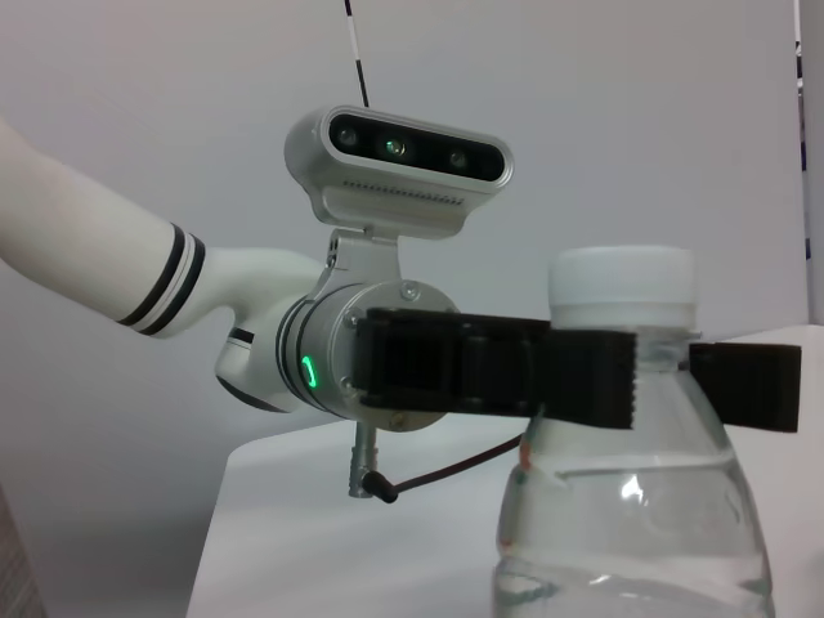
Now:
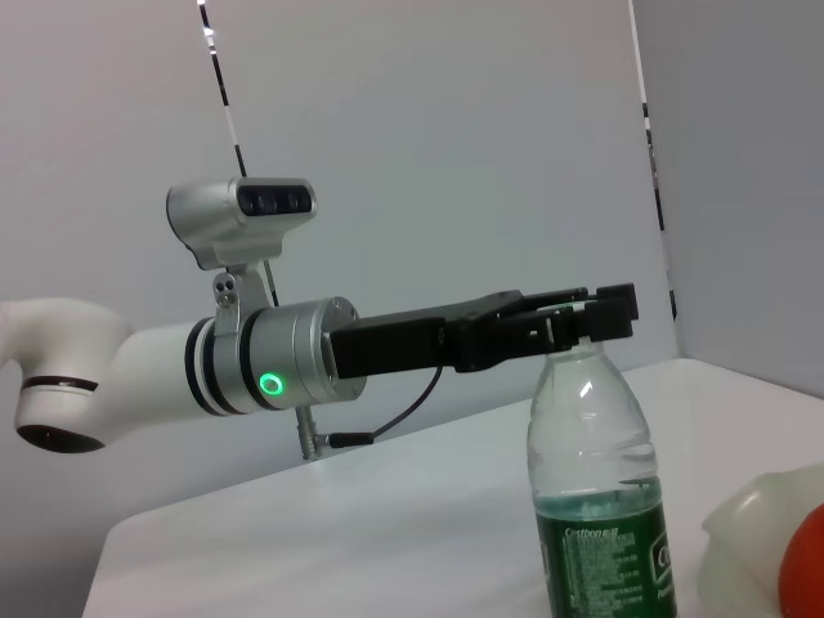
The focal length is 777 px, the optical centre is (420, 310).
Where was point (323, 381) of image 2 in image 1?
moved
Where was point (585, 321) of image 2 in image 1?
moved
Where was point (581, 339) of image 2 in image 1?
moved
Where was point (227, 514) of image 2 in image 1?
[339, 449]
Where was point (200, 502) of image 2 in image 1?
[313, 435]
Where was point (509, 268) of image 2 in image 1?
[633, 222]
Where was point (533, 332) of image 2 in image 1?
moved
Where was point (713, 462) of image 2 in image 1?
out of view
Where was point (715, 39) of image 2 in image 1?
out of view
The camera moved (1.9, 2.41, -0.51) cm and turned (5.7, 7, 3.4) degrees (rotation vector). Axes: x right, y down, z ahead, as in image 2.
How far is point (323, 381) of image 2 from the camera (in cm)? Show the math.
In image 1: it moved, so can't triangulate
Depth by eye ≈ 39.6 cm
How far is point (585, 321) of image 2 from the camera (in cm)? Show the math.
In image 1: it moved, so can't triangulate
Depth by eye ≈ 34.3 cm
